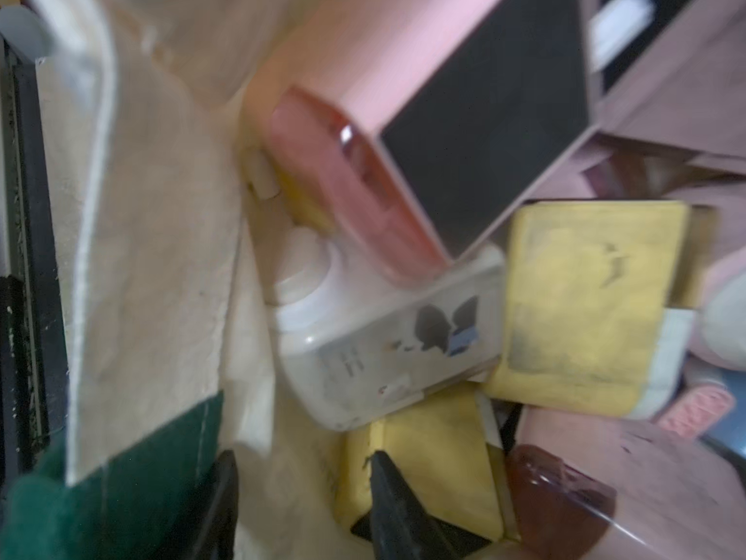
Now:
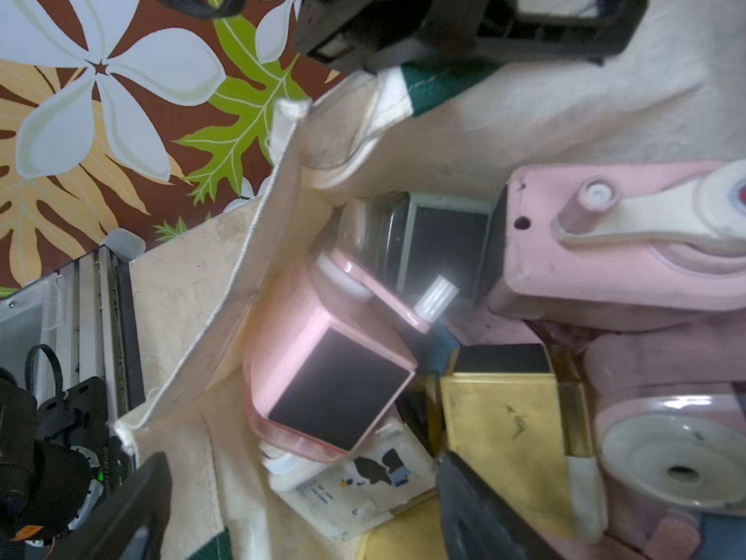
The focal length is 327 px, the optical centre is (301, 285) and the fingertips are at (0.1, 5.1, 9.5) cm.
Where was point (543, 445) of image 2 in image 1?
[639, 296]
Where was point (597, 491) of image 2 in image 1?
[681, 353]
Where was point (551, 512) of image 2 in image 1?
[619, 380]
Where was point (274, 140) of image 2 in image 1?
out of view
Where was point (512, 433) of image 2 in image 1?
[601, 281]
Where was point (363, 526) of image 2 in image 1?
[384, 409]
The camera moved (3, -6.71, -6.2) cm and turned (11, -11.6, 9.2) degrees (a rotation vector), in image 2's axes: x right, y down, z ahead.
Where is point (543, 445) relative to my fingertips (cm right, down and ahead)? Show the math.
Match in image 1: (639, 296)
Lens distortion: small
Corrected for the turn = (639, 296) rotated by (-11, 11.6, -9.2) degrees = (822, 294)
Parallax in x = 822 − 543 = 279 px
Pixels from centre = 822 − 301 = 521 px
Depth = (focal length × move right − pixels from centre × move ahead) / parallax = (327 × 3 − 521 × (-6.2)) / 279 = (981 − (-3230.2)) / 279 = 4211.2 / 279 = 15.1 cm
Right of the camera ≈ 11.2 cm
Down from the camera ≈ 6.9 cm
From the fingertips = (right, down, depth) − fingertips = (11.2, 6.9, 15.1) − (0.1, 5.1, 9.5) = (11.1, 1.8, 5.6) cm
Between the fingers? no
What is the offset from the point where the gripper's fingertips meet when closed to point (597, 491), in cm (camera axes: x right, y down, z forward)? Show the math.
Match in image 1: (681, 353)
Lens distortion: small
Corrected for the turn = (681, 353) rotated by (-11, 11.6, -9.2) degrees = (935, 363)
Parallax in x = 935 − 597 = 338 px
Pixels from centre = 935 − 301 = 634 px
Depth = (focal length × move right − pixels from centre × move ahead) / parallax = (327 × 3 − 634 × (-6.2)) / 338 = (981 − (-3930.8)) / 338 = 4911.8 / 338 = 14.5 cm
Right of the camera ≈ 13.2 cm
Down from the camera ≈ 8.5 cm
From the fingertips = (right, down, depth) − fingertips = (13.2, 8.5, 14.5) − (0.1, 5.1, 9.5) = (13.1, 3.4, 5.0) cm
Between the fingers? no
